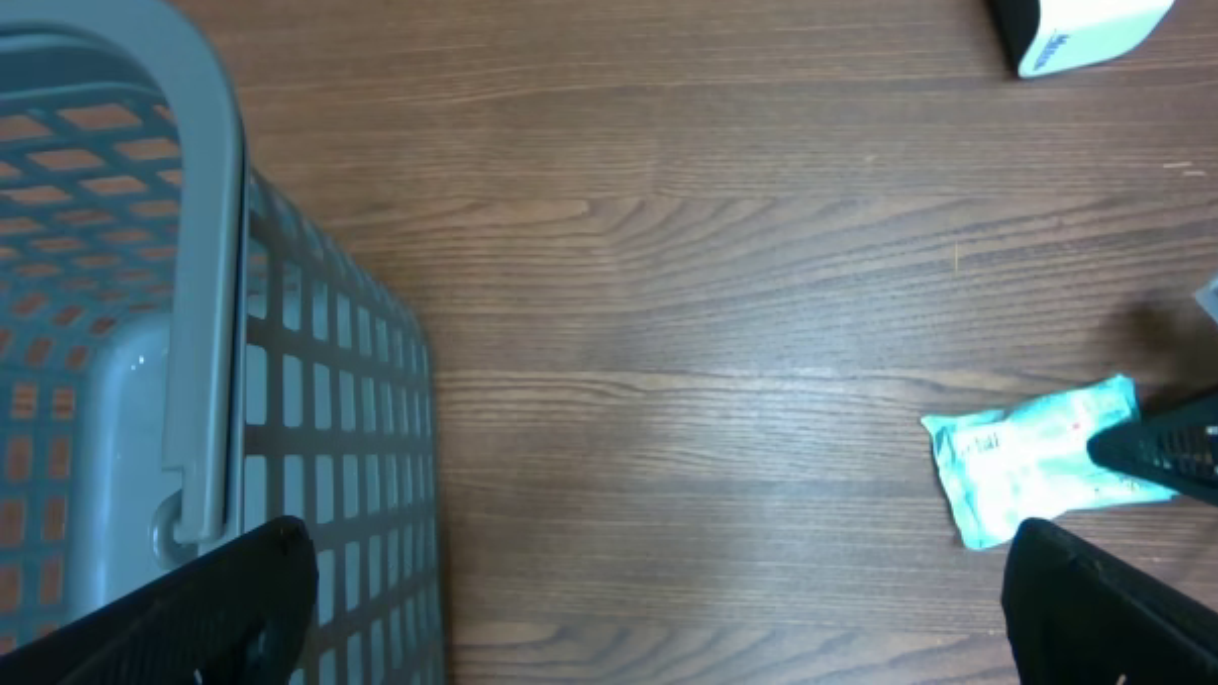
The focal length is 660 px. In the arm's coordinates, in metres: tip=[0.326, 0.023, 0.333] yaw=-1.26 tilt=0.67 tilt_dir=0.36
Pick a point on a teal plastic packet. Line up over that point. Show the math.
Teal plastic packet: at (1021, 473)
Where the gripper would land: (670, 485)
Gap right in the image ≈ 0.221 m
Gap up in the image ≈ 0.008 m
Image right, in the arm's axes = (cos(yaw), sin(yaw)) = (cos(-1.26), sin(-1.26)) = (0.306, -0.952)
Image up, in the arm's axes = (-sin(yaw), cos(yaw)) = (0.952, 0.306)
Move = gap right × image right + gap up × image up = 0.221 × (0.306, -0.952) + 0.008 × (0.952, 0.306) = (0.075, -0.208) m
Goal = tip + move = (0.326, 0.023) + (0.075, -0.208) = (0.401, -0.185) m
Length of the move = √(0.075² + (-0.208)²) = 0.221 m
Already lined up (within 0.02 m)? 0.221 ≥ 0.02, so no
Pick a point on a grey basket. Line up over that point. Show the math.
Grey basket: at (217, 360)
Where the gripper would land: (670, 485)
Gap right in the image ≈ -0.113 m
Gap up in the image ≈ 0.038 m
Image right, in the arm's axes = (cos(yaw), sin(yaw)) = (cos(-1.26), sin(-1.26)) = (0.306, -0.952)
Image up, in the arm's axes = (-sin(yaw), cos(yaw)) = (0.952, 0.306)
Move = gap right × image right + gap up × image up = -0.113 × (0.306, -0.952) + 0.038 × (0.952, 0.306) = (0.002, 0.119) m
Goal = tip + move = (0.326, 0.023) + (0.002, 0.119) = (0.328, 0.142) m
Length of the move = √(0.002² + 0.119²) = 0.119 m
Already lined up (within 0.02 m)? 0.119 ≥ 0.02, so no
